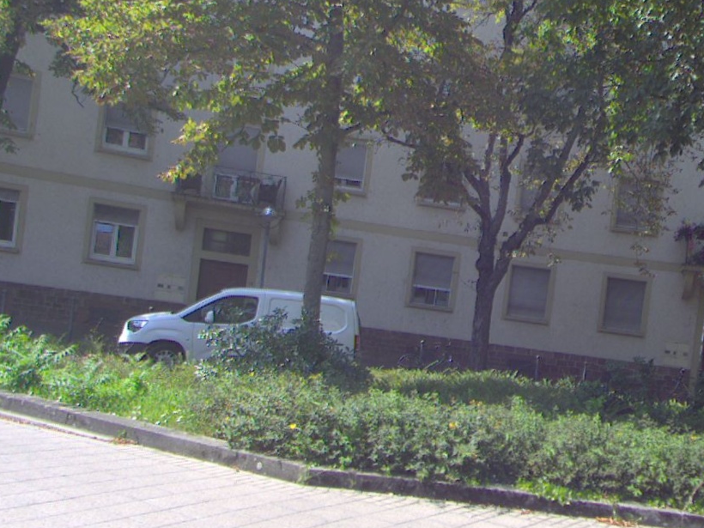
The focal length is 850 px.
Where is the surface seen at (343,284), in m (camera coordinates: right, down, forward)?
(-0.19, 0.61, 26.46)

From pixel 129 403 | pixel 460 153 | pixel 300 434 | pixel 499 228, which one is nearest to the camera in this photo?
pixel 300 434

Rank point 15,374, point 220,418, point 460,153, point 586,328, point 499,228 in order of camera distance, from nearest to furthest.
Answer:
point 220,418, point 15,374, point 460,153, point 499,228, point 586,328

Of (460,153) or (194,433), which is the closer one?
(194,433)

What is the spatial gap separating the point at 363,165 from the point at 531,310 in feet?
21.9

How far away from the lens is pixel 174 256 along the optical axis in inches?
1025

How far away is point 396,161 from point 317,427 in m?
20.0

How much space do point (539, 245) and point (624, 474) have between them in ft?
65.0

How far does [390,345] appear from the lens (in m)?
26.0

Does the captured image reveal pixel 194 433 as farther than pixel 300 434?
Yes

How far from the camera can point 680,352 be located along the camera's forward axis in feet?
80.1

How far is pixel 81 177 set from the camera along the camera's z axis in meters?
25.7

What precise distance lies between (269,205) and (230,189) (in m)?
1.21

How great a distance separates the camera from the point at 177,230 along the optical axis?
26068 mm

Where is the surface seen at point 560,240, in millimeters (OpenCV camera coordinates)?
(6423, -733, 25671)

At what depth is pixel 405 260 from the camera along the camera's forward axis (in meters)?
26.2

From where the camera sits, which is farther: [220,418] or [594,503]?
[220,418]

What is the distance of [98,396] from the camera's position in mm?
9898

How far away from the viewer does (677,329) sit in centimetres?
2450

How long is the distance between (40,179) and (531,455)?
2135 centimetres

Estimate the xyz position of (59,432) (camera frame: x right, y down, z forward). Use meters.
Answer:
(-2.70, 1.55, 8.53)

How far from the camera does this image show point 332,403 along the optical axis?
7.36 meters

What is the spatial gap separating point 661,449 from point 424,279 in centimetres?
1990
